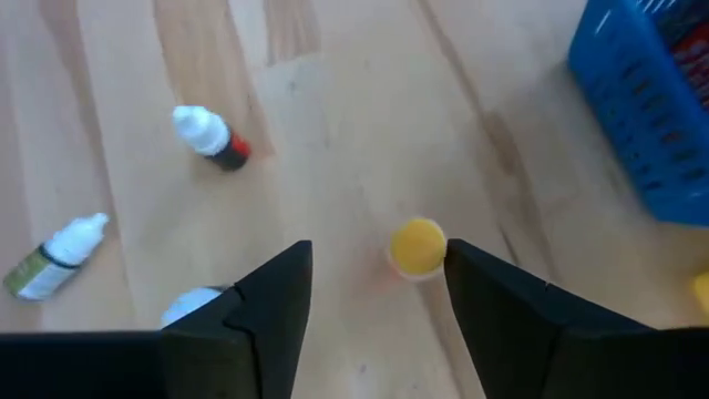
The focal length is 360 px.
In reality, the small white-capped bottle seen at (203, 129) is 0.7 in wide.
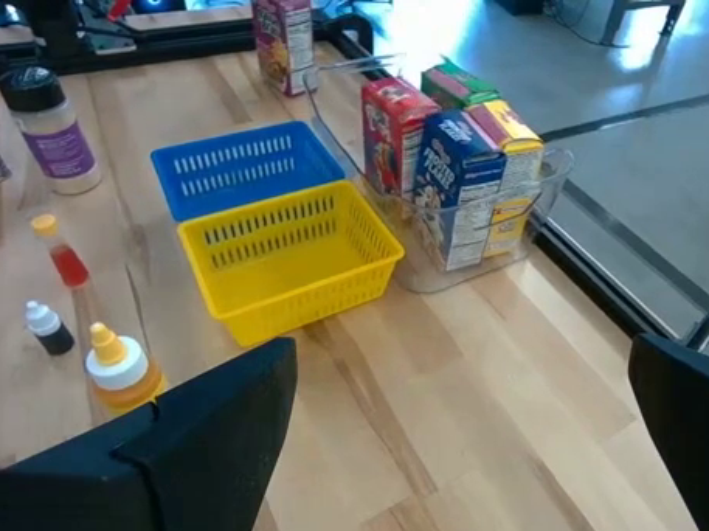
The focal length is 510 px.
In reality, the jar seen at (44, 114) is 1.8 in wide.
